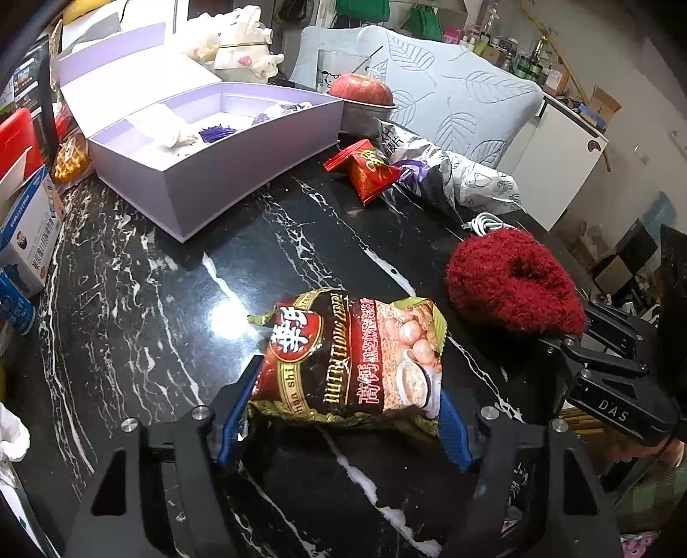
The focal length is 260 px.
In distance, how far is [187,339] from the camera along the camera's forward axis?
123 mm

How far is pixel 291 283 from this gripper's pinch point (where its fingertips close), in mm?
55

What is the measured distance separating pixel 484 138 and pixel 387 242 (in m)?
0.397

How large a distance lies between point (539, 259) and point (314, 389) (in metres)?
0.157

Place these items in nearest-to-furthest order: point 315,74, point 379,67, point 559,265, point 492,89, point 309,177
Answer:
point 559,265
point 309,177
point 492,89
point 379,67
point 315,74

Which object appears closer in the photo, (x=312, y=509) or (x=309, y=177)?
(x=312, y=509)

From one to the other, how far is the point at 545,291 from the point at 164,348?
0.225m

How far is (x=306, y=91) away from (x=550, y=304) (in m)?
0.322

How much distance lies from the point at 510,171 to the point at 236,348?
164.9cm

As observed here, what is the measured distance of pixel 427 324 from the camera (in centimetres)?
10.6

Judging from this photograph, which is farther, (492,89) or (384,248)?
(492,89)

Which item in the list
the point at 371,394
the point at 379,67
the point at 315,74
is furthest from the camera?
the point at 315,74

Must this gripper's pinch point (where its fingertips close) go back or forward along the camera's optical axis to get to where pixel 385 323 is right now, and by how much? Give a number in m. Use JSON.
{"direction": "back", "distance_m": 0.031}

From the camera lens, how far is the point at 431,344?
0.100m

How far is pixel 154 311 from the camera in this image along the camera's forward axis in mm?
127

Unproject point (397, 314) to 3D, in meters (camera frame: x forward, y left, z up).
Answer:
(0.105, -0.022, -0.010)

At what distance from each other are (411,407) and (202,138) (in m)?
0.340

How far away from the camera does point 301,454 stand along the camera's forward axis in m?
0.102

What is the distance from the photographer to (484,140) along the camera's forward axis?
386mm

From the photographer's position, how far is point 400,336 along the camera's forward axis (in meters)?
0.098

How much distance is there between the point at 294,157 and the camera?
226 millimetres

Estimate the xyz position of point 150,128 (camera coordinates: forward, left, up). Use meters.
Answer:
(0.203, 0.225, 0.191)

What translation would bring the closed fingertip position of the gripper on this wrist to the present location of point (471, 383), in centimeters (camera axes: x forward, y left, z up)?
(0.4, -7.6, -2.0)

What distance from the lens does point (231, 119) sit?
11.51 inches

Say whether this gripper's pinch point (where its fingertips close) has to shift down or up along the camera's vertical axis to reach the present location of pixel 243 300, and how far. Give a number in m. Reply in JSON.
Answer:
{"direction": "up", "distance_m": 0.029}

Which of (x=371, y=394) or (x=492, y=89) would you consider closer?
(x=371, y=394)

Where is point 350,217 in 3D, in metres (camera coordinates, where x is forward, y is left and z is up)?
(0.199, -0.006, 0.057)
